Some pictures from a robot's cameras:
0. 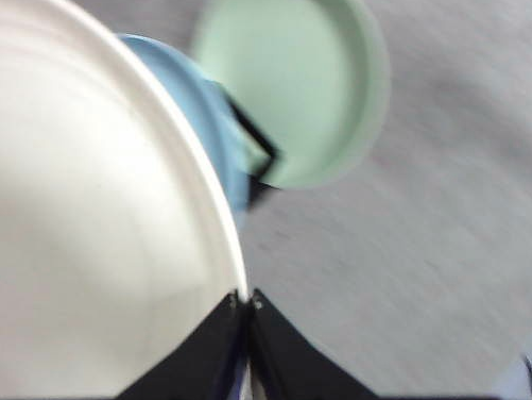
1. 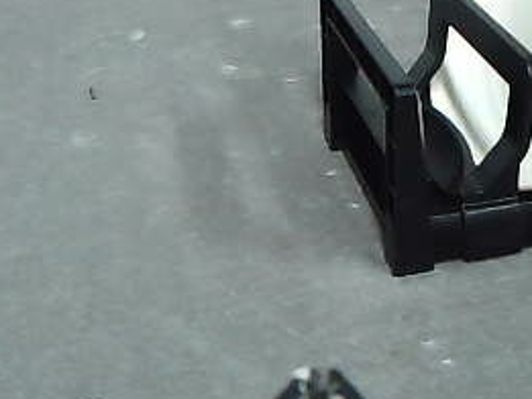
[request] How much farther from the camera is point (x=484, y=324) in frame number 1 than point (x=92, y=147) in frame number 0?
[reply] 18.2 centimeters
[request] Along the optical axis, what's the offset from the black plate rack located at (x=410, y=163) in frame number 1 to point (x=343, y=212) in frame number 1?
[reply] about 6.2 centimeters
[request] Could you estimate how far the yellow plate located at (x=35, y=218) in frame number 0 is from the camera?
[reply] about 15.1 centimeters
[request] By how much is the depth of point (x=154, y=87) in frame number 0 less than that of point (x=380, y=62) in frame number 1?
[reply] 20.1 centimeters
